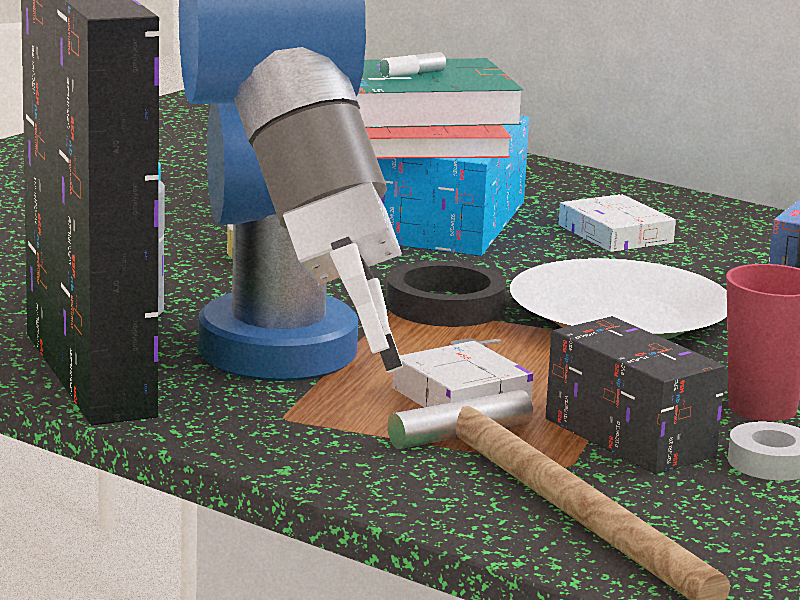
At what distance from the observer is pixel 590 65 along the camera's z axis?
7.404 feet

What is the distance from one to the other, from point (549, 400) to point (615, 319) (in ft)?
0.26

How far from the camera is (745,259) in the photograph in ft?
6.60

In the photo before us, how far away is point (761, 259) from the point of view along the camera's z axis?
6.605ft

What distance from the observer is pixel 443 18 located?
234.9 centimetres

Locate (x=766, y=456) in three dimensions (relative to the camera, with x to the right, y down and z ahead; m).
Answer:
(0.262, 0.112, 1.531)

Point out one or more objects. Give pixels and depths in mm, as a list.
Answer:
- cup (763, 341): 1612 mm

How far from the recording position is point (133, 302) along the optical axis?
1558 millimetres

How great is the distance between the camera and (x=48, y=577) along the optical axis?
11.017ft

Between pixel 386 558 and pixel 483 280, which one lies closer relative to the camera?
pixel 386 558

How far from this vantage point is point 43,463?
3763 millimetres

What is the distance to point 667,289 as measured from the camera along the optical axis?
1886 mm

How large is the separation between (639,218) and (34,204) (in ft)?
2.06

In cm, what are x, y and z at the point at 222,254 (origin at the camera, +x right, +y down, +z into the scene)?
(-16.3, -4.2, 196.2)

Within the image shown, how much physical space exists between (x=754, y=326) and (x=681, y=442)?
125 millimetres

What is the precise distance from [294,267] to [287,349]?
64 millimetres

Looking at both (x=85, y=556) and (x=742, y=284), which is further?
(x=85, y=556)

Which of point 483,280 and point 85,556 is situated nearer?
point 483,280
